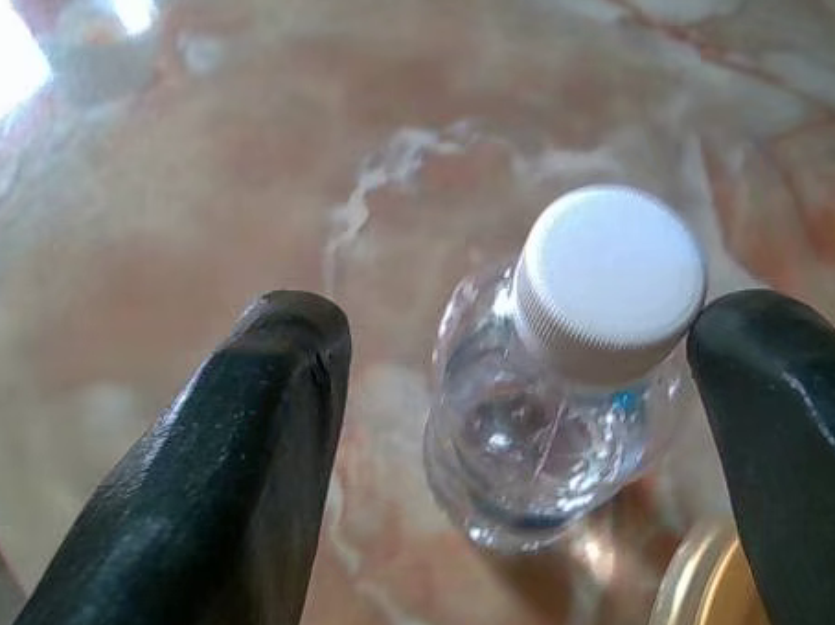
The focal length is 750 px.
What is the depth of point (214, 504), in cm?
6.0
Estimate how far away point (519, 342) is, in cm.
13.0
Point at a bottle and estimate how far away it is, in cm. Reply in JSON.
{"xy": [558, 368], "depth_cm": 12.0}
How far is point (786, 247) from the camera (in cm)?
28.0
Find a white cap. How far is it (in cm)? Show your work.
Position in the image: (609, 276)
Endpoints: (550, 366), (659, 202)
Apparent size = √((659 − 550)² + (366 − 202)²) = 197 px
Real size ≈ 3.2 cm
Distance from the camera = focal length × real size / apparent size = 750 × 3.2 / 197 = 12.2 cm
